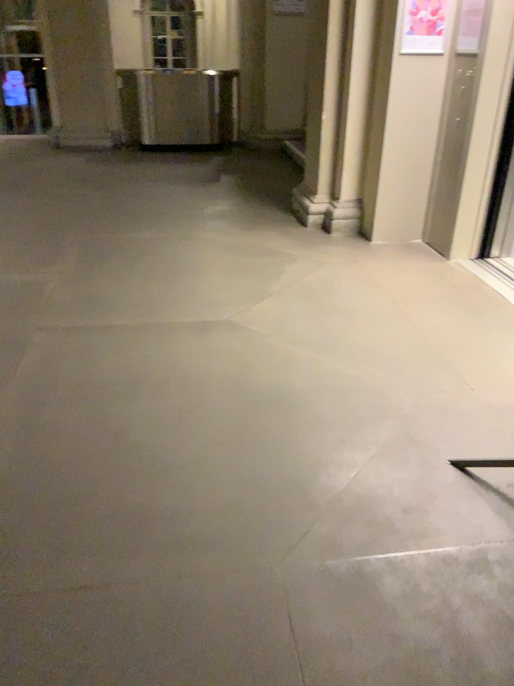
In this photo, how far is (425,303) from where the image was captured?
11.4 ft

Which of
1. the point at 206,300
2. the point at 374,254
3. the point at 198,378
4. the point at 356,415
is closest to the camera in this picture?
the point at 356,415

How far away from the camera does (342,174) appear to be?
462 centimetres

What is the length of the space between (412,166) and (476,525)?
3.13 m

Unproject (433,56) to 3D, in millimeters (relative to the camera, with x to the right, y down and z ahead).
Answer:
(1233, -1935, 3963)

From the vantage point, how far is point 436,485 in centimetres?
203

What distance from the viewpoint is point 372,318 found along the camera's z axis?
326cm

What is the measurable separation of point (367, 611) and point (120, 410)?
1.29 meters

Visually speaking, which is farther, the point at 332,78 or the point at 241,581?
the point at 332,78

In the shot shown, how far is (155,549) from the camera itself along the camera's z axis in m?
1.76

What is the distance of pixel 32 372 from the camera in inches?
105

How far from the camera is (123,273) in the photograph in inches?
150

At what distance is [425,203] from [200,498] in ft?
10.8

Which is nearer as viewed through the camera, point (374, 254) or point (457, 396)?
point (457, 396)

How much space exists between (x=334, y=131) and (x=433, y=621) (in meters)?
3.91

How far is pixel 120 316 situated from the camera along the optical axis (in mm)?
3227

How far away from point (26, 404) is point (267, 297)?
1594 mm

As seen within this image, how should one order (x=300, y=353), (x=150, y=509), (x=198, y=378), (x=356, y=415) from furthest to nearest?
1. (x=300, y=353)
2. (x=198, y=378)
3. (x=356, y=415)
4. (x=150, y=509)

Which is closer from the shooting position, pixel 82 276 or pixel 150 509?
pixel 150 509

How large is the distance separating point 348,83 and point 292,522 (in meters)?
3.60

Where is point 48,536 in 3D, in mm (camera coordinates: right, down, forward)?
(-652, 629, 1794)

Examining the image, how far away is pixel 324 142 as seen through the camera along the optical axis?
470 cm

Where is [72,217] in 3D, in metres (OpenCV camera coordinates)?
(-1.59, -1.02, 4.95)
